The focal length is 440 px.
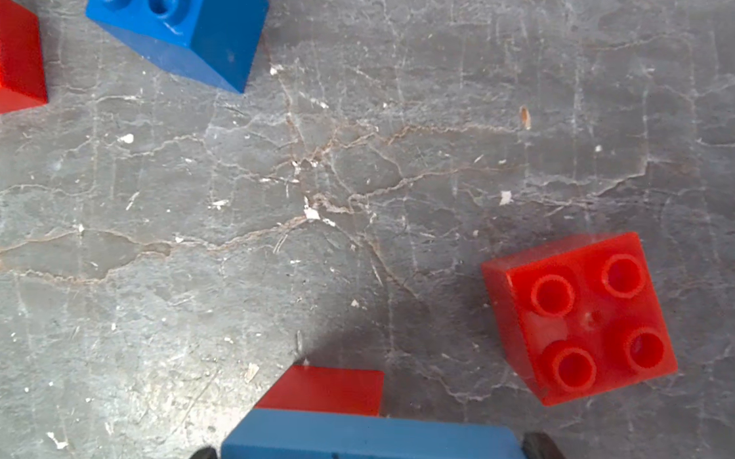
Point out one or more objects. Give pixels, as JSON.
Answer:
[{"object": "red square brick", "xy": [331, 393]}]

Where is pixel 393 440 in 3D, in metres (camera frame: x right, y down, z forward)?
(0.006, 0.044, 0.097)

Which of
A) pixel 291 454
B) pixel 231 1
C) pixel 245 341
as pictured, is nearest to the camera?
pixel 291 454

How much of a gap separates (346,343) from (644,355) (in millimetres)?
85

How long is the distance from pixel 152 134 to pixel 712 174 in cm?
18.8

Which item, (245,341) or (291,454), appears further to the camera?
(245,341)

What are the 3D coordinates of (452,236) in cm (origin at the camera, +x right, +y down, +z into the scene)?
(2.8, 0.2, 14.7)

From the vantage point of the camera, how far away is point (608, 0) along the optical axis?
14.6cm

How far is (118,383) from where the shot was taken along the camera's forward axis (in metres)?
0.155

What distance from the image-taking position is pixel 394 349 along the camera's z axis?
5.81 inches

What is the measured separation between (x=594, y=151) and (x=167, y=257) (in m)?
0.149

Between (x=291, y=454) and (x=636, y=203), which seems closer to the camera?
(x=291, y=454)

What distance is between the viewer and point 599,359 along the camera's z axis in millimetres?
105

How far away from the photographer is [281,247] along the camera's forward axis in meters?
0.152

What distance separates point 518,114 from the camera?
14.7 centimetres

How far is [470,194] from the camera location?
0.483 ft

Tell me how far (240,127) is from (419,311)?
0.086 metres

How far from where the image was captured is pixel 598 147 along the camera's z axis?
0.144m
